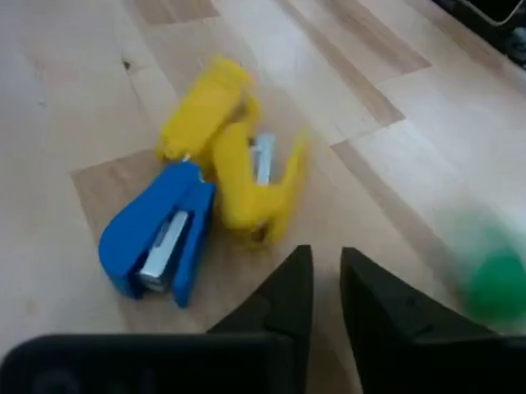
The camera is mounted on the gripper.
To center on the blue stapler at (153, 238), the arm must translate left.
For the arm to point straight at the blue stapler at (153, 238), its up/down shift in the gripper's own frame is 1.6 centimeters up.
